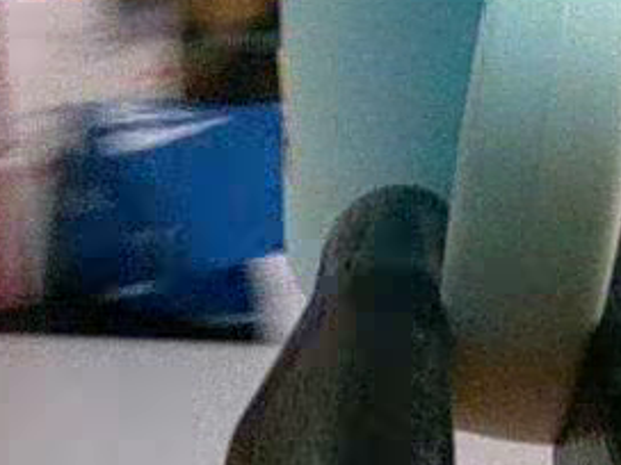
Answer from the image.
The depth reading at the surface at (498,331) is 0.073 m.
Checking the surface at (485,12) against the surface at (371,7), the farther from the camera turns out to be the surface at (371,7).
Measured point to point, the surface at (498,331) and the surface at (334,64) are 0.052 m apart.
